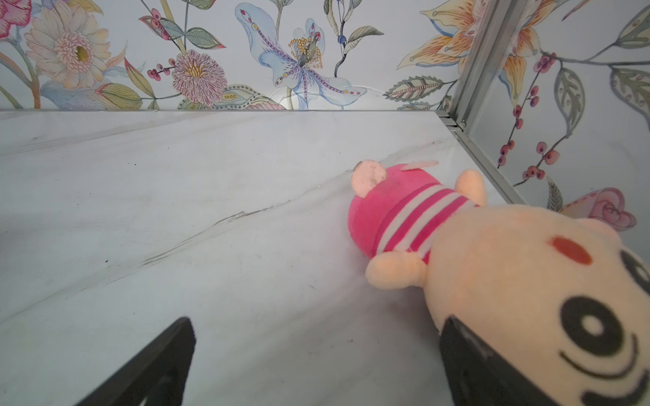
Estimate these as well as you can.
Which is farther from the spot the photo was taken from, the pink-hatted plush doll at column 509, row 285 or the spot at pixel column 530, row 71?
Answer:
the spot at pixel column 530, row 71
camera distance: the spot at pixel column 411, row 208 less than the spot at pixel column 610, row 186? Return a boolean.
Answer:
true
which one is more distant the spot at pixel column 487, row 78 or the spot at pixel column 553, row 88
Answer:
the spot at pixel column 487, row 78
